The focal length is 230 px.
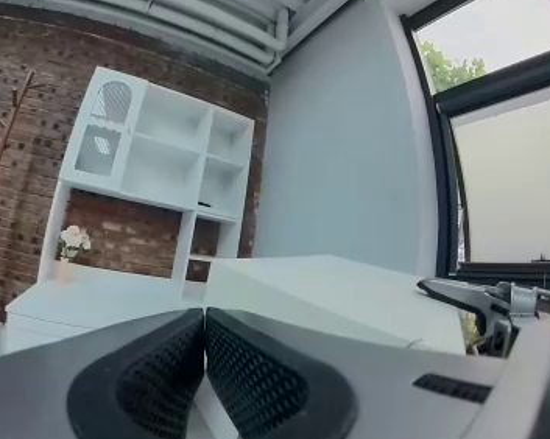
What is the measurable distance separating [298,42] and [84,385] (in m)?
2.21

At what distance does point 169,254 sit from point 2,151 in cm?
113.2

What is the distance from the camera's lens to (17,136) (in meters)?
0.81

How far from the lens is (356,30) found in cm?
129.2

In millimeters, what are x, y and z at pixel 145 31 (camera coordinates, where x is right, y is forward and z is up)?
(-921, 1296, 1484)

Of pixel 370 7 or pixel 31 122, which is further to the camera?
pixel 370 7

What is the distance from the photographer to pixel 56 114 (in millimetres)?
960

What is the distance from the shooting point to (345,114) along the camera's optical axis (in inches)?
53.39

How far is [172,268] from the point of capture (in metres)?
1.44

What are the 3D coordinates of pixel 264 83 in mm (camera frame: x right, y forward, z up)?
(-45, 1991, 1254)

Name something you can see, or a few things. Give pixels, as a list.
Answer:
- board (340, 287)

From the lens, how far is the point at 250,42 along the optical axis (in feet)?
5.25

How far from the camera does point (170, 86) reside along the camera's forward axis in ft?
4.74

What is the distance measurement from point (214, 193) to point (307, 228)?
2.126 ft

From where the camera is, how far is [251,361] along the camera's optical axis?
8.2 centimetres

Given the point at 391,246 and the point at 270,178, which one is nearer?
the point at 391,246

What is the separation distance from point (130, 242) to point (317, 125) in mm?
1434
